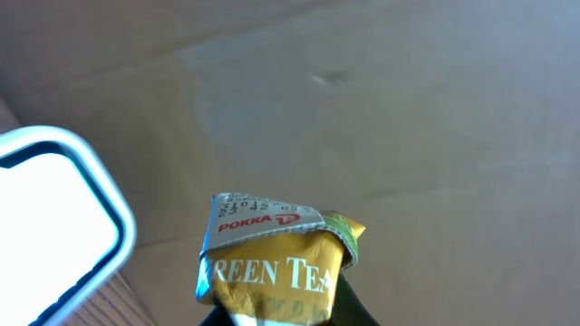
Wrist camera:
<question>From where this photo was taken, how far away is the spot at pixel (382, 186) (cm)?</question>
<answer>Approximately 22.9 cm.</answer>
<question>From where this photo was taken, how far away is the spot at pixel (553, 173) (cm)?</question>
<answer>Approximately 21.4 cm.</answer>
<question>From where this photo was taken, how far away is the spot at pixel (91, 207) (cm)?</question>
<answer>Approximately 15.2 cm.</answer>
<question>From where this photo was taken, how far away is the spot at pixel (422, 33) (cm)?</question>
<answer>Approximately 18.3 cm.</answer>
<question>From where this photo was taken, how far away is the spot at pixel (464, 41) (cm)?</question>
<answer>Approximately 18.3 cm.</answer>
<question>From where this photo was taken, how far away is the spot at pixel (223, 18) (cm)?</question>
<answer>Approximately 18.9 cm.</answer>
